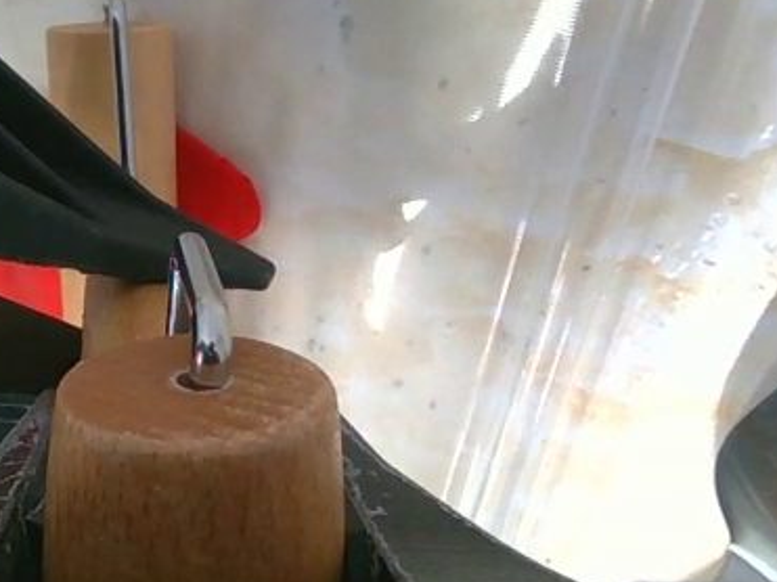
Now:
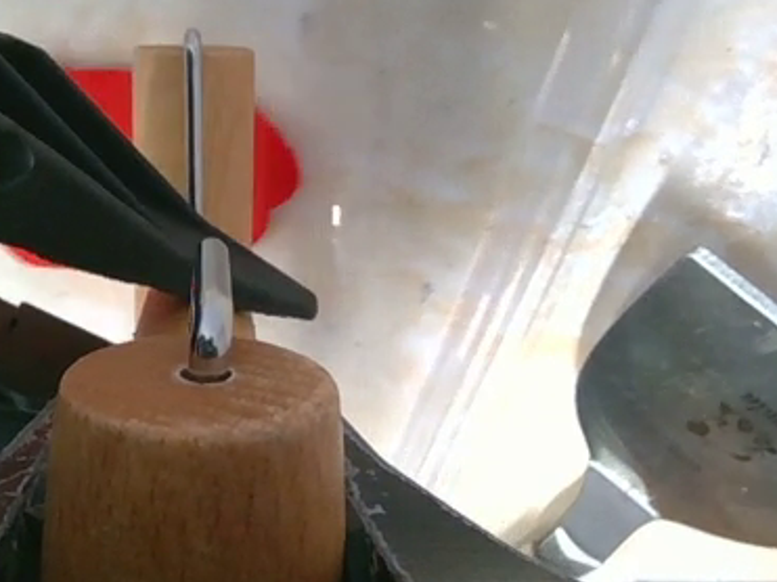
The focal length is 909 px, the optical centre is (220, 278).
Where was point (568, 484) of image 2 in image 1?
[703, 566]
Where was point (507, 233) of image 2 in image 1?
[611, 273]
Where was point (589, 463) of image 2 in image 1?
[729, 547]
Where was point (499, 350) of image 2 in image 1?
[607, 414]
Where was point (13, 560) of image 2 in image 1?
on the gripper
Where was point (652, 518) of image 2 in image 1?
out of view
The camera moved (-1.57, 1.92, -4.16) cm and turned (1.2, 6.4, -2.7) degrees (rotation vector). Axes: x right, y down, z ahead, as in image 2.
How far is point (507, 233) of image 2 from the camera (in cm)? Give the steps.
In image 1: (611, 273)
Lens distortion: small
Corrected for the turn = (611, 273) rotated by (-1.2, -6.4, 2.7) degrees = (495, 307)
Shift in y = 307 − 233 = 74 px
Pixels from centre = 307 − 278 = 29 px
Depth = (focal length × move down − pixels from centre × move ahead) ÷ shift = (909 × 1.92 − 29 × (-4.16)) ÷ 74 = (1745.28 − (-120.64)) ÷ 74 = 1865.92 ÷ 74 = 25.2 cm
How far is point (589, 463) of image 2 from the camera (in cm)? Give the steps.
In image 1: (729, 547)
Lens distortion: small
Corrected for the turn = (729, 547) rotated by (-1.2, -6.4, 2.7) degrees = (593, 573)
Shift in y = 573 − 463 = 110 px
Pixels from centre = 573 − 278 = 295 px
Depth = (focal length × move down − pixels from centre × move ahead) ÷ shift = (909 × 1.92 − 295 × (-4.16)) ÷ 110 = (1745.28 − (-1227.2)) ÷ 110 = 2972.48 ÷ 110 = 27.0 cm
